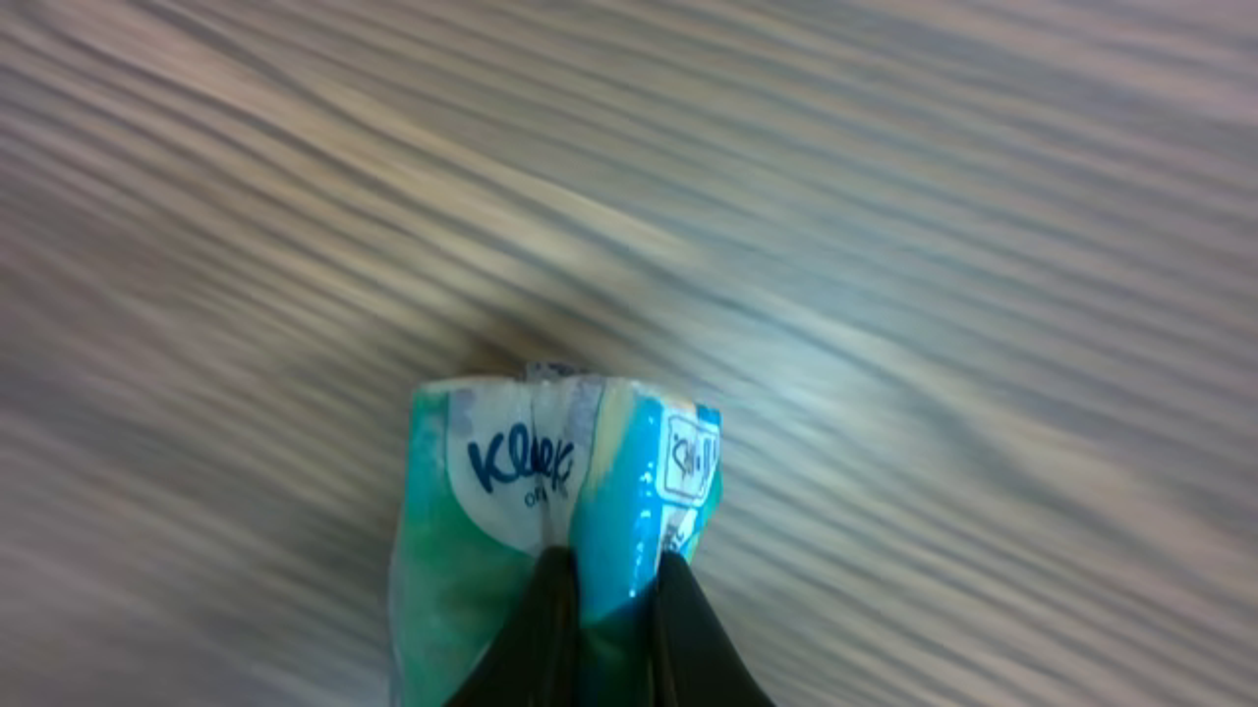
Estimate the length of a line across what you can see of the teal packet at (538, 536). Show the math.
Actual size ≈ 4.5 cm
Edge pixels: (398, 536), (698, 536)
Size in pixels = 698 − 398 = 300 px
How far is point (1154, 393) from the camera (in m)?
0.126
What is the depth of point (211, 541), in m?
0.112
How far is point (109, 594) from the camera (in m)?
0.110
